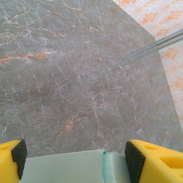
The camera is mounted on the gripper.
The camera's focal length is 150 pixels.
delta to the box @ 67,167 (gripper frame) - 0.2 inches left / 0.4 inches down / 0.3 inches back
